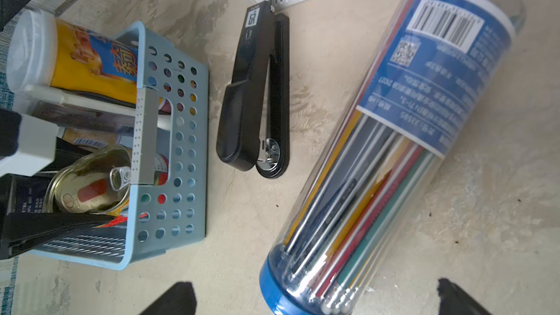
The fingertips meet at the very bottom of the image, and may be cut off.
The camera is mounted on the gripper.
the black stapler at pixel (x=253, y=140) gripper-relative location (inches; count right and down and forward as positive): [-2.0, -0.2, +5.0]
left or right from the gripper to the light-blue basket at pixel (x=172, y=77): left
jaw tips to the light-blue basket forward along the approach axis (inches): 8.1
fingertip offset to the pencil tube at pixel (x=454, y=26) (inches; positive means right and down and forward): [+2.7, -3.3, +3.0]
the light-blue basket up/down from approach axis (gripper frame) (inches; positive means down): -1.4
